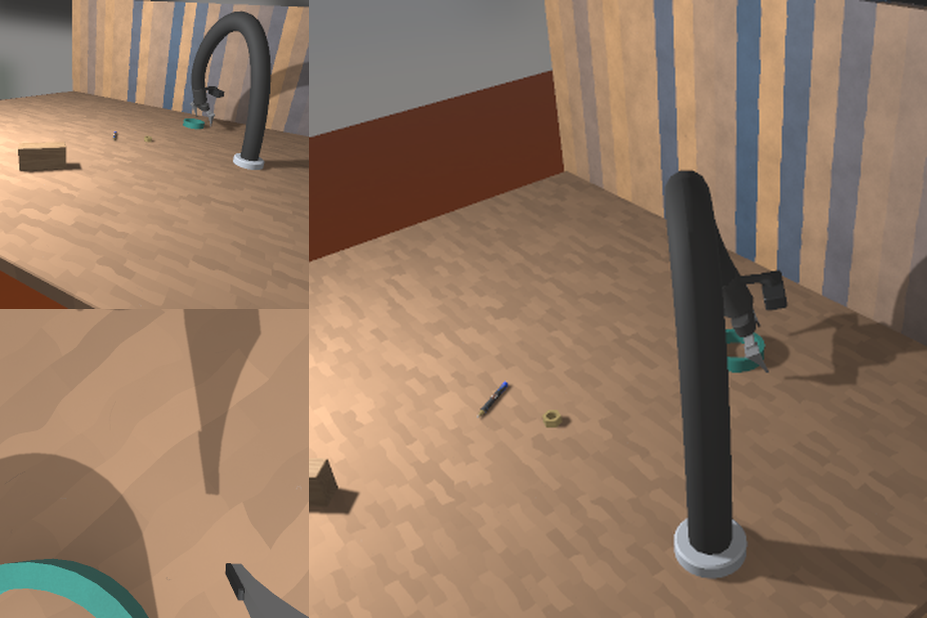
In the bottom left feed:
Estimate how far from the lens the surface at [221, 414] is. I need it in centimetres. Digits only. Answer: 15.1
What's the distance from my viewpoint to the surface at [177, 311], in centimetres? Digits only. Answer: 16.2
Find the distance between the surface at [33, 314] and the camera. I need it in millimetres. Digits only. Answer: 166
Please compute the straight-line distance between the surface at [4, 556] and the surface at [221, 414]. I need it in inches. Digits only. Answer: 4.1
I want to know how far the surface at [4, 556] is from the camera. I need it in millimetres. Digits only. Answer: 144
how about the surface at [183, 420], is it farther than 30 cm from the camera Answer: No
